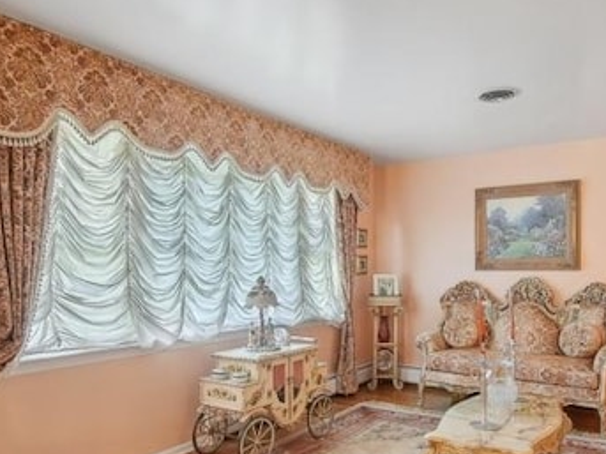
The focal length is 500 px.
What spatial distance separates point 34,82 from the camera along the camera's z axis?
2.94m

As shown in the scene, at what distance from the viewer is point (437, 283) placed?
556 centimetres

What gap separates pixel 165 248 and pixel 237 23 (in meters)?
1.61

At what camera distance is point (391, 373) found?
18.1 ft

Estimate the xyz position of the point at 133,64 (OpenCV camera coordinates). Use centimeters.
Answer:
(-104, -100, 343)

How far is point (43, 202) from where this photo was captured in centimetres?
295

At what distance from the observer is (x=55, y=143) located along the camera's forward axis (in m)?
3.03

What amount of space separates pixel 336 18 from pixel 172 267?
201cm

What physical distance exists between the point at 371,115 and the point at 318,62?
1137 mm

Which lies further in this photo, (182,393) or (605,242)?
(605,242)

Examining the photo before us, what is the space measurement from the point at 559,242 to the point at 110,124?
13.4ft

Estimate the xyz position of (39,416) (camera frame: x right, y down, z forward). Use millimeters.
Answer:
(-1481, 1091, 2943)

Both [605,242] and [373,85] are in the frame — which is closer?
[373,85]

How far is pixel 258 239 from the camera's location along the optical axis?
442 centimetres

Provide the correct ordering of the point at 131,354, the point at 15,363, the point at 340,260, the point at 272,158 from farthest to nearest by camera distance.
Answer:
the point at 340,260 > the point at 272,158 > the point at 131,354 > the point at 15,363

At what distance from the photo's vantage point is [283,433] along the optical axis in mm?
3926

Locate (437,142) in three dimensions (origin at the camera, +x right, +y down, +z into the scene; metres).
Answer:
(1.37, -0.84, 5.03)

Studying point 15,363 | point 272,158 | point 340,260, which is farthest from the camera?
point 340,260

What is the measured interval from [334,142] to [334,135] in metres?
0.22

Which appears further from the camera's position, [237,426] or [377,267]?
[377,267]

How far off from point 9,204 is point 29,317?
60 centimetres

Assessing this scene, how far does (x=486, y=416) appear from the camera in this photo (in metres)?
2.59

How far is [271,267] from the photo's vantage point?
4541 mm
